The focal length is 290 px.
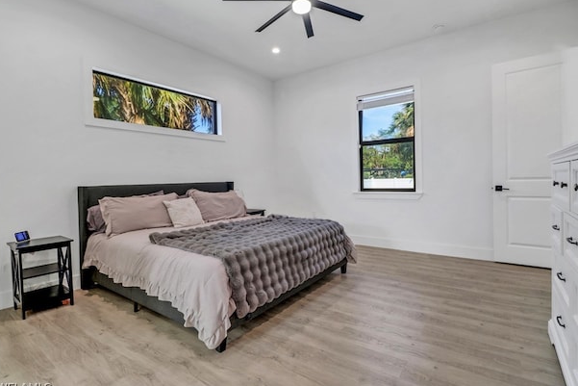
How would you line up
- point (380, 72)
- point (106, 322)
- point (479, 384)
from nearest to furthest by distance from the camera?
1. point (479, 384)
2. point (106, 322)
3. point (380, 72)

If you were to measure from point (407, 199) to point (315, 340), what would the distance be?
9.44 feet

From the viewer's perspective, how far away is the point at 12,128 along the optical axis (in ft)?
8.63

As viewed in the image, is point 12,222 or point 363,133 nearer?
point 12,222

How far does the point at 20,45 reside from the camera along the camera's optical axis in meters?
2.69

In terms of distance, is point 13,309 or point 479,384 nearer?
point 479,384

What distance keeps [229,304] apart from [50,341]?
1286 millimetres

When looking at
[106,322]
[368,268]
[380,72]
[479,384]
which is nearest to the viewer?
[479,384]

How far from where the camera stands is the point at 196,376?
62.8 inches

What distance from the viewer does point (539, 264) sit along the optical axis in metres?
3.20

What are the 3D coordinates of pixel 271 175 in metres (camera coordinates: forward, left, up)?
(5.58, 0.33, 0.33)

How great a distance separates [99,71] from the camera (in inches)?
129

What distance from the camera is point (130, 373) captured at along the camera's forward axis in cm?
163

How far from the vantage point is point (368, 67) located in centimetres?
445

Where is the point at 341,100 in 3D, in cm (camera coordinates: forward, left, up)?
(475, -87, 151)

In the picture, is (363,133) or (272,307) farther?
(363,133)

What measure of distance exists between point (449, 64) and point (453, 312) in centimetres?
317

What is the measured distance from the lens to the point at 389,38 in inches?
155

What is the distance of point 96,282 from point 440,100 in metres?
4.61

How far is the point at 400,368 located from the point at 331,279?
4.88ft

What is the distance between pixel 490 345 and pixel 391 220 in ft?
8.52

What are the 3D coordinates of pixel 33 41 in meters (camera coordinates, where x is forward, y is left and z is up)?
(2.76, 2.40, 1.42)

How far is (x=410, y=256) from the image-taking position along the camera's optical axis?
12.7 feet
